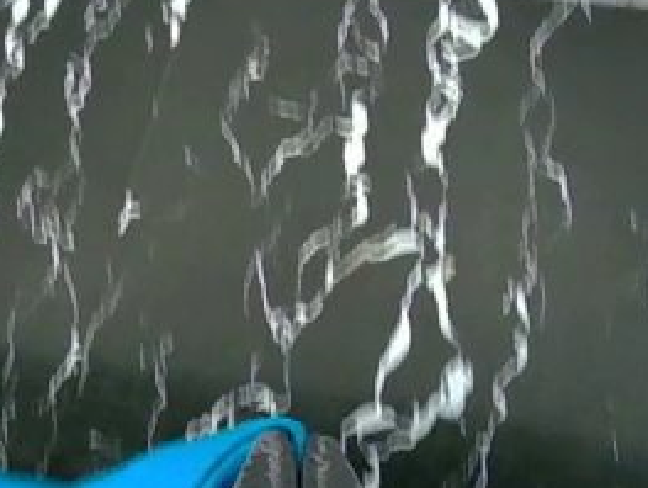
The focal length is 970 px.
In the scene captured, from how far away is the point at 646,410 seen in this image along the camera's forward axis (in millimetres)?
363

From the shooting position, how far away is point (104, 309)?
0.406 metres

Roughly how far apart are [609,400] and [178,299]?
0.583 ft

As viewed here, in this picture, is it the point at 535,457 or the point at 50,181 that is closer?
the point at 535,457

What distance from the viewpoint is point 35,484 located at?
1.209 ft

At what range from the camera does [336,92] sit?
0.433 metres

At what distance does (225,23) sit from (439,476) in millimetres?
229

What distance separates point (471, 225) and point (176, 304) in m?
0.127

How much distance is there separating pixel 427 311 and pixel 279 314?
6.0 cm

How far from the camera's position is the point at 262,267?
15.93 inches

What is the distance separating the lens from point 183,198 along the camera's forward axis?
0.422 meters

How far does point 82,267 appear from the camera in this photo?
16.33 inches

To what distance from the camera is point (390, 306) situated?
15.40 inches

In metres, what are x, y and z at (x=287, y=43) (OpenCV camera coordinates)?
(-0.017, -0.090, 0.447)

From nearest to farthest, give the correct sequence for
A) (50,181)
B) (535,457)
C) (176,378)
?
(535,457), (176,378), (50,181)

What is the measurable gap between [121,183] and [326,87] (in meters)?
0.100

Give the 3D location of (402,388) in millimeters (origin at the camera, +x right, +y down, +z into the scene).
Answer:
(31, 57, 377)

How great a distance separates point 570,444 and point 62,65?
0.284 m

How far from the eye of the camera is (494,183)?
1.335ft

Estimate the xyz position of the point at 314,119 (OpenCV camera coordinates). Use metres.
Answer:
(-0.005, -0.054, 0.430)

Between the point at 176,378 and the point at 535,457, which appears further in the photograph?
the point at 176,378

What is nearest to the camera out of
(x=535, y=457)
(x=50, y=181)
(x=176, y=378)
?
(x=535, y=457)
